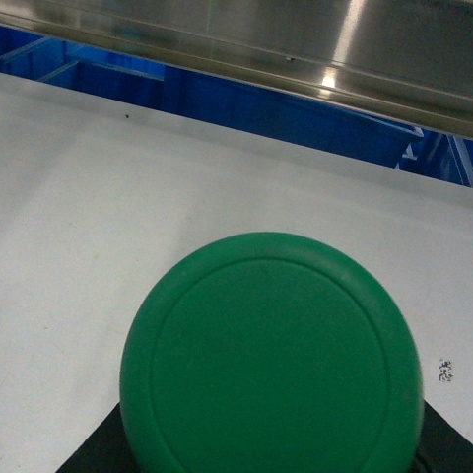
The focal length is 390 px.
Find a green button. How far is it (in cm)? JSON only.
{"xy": [273, 356], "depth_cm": 6.3}
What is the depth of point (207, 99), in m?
0.71
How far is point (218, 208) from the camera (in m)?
0.38
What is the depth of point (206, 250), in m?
0.07
